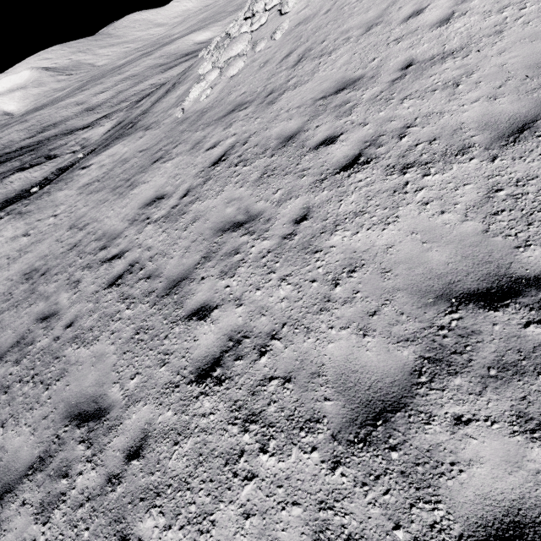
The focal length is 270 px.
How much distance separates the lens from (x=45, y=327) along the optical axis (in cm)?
679

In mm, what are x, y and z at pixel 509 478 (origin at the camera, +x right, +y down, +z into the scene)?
(1779, 1553, 2016)

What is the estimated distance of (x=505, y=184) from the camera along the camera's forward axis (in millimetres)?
3309

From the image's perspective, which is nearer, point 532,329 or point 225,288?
point 532,329

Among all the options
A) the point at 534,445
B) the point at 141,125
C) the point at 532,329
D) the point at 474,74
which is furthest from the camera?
the point at 141,125

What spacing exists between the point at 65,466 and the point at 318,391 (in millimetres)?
4021

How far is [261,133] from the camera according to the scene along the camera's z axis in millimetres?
7105

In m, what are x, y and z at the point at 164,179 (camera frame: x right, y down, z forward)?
(-3.41, -2.92, 8.69)

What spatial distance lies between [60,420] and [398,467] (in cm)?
527

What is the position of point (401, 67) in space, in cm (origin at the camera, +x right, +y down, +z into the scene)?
(276, -427, 569)

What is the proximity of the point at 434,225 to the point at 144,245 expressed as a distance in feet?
20.9

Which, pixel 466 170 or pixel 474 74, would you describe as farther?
pixel 474 74

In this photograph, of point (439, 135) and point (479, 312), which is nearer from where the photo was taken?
point (479, 312)

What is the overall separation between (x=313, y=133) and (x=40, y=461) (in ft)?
25.4

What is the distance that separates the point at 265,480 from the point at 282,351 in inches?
52.1

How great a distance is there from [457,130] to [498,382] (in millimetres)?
3651

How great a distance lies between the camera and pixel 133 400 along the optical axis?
4125 millimetres

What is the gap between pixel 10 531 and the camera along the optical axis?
3.79 meters

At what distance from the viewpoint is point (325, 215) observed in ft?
14.4

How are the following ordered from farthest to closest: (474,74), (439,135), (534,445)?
(474,74) > (439,135) > (534,445)

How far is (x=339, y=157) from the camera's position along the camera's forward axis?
505 cm

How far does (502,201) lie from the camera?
10.6ft

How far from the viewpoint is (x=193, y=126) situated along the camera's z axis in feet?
34.6
